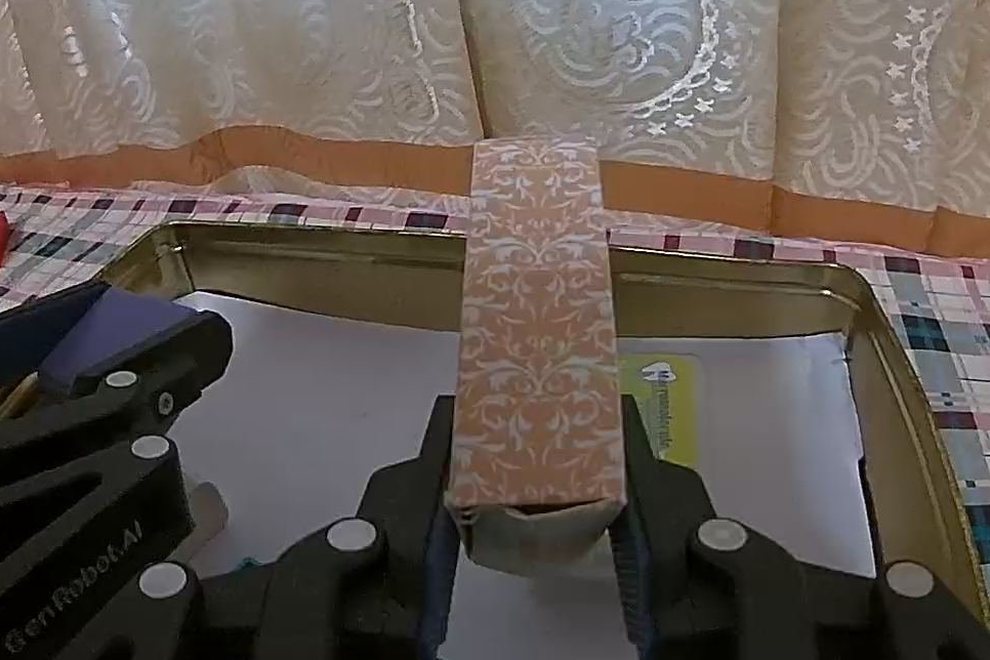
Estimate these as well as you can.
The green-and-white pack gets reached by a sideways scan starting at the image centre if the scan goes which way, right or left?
right

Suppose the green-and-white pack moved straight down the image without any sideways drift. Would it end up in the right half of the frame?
yes

